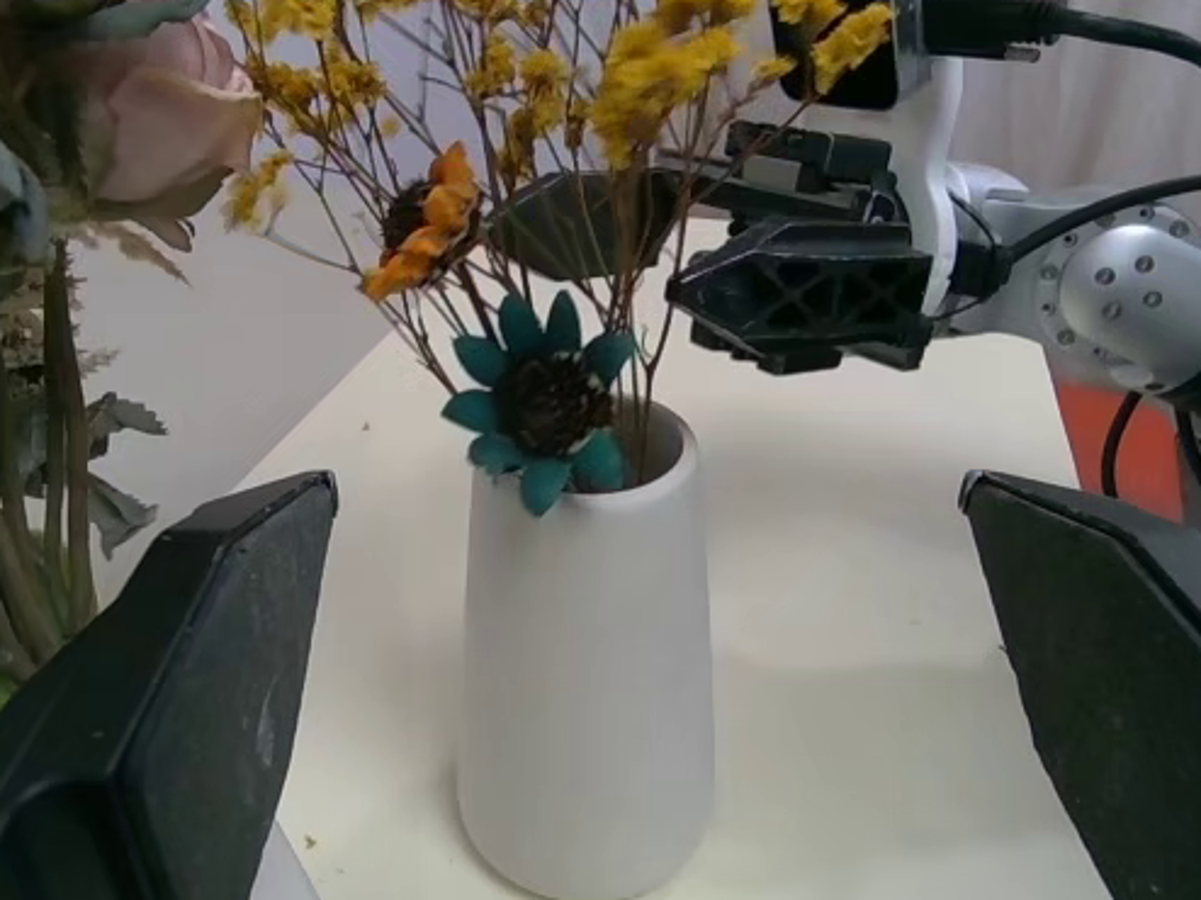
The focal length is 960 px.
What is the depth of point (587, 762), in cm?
25.1
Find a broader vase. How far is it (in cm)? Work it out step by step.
Position in the image: (589, 735)
Opposite edges: (465, 654), (711, 654)
Apparent size = 711 - 465 = 246 px
Actual size ≈ 6.7 cm
Distance from the camera = focal length × actual size / apparent size = 960 × 6.7 / 246 = 26.1 cm
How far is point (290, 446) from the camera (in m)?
0.493
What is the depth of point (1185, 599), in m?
0.069
